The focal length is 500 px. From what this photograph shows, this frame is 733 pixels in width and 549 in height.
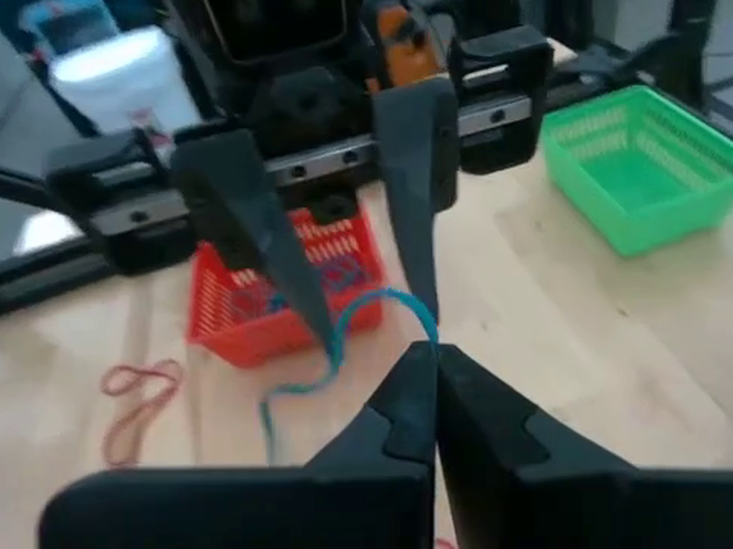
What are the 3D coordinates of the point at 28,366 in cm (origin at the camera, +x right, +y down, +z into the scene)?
(-31.0, 8.5, 46.5)

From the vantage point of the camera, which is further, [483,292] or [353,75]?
[483,292]

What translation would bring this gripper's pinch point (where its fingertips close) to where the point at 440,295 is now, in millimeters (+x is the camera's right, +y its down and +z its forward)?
(45, -2, 296)

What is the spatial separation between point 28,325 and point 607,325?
1.761 ft

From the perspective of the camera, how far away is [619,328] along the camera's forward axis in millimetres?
342

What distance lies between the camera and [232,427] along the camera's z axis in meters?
0.37

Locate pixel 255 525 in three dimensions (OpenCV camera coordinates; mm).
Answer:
(-8, 18, 36)

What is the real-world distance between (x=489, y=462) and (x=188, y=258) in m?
0.18

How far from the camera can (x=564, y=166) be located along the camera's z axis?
0.42 metres

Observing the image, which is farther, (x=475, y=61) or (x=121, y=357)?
(x=121, y=357)

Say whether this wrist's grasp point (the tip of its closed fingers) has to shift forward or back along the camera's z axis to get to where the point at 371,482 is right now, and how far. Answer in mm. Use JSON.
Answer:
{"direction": "back", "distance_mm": 74}

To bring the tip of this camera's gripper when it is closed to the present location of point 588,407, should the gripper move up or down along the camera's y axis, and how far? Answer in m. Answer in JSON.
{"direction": "down", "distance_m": 0.067}

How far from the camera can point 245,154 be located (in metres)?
0.16

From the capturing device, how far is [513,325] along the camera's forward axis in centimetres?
36.6

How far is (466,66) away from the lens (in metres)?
0.17

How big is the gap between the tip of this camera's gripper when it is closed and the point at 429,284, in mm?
42

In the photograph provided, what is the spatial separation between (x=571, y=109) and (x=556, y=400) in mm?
270

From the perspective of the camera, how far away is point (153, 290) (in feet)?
1.64

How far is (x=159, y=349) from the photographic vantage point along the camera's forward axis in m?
0.44

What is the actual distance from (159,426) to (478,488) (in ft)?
1.21

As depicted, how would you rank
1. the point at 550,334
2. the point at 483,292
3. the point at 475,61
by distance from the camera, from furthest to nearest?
the point at 483,292, the point at 550,334, the point at 475,61

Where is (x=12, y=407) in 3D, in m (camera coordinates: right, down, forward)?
(-0.301, 0.114, 0.433)

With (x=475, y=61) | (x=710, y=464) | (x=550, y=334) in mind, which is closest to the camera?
(x=475, y=61)

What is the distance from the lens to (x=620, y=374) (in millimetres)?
319

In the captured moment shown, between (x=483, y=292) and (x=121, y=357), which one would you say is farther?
(x=121, y=357)

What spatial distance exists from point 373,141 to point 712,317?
290 mm

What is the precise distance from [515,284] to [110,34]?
2306mm
